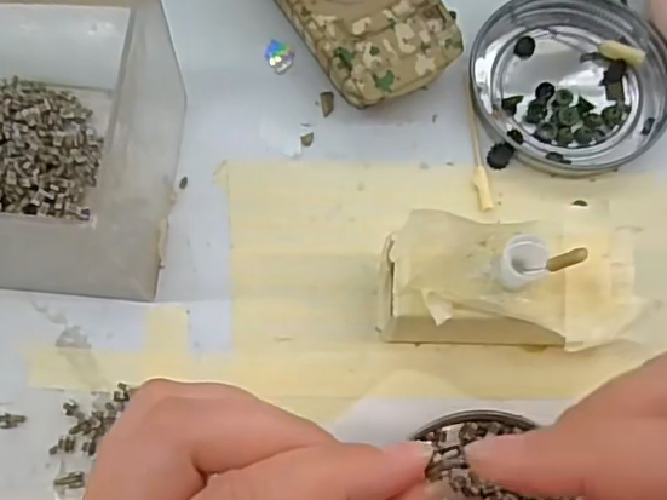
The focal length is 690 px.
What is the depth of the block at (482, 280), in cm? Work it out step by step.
Edges: (382, 292), (644, 303)
Physical span ≈ 8.8 cm
Span in pixels = √((644 - 382)² + (303 - 292)²) = 262 px
Depth = focal length · physical span / span in pixels = 690 · 8.8 / 262 = 23.2 cm
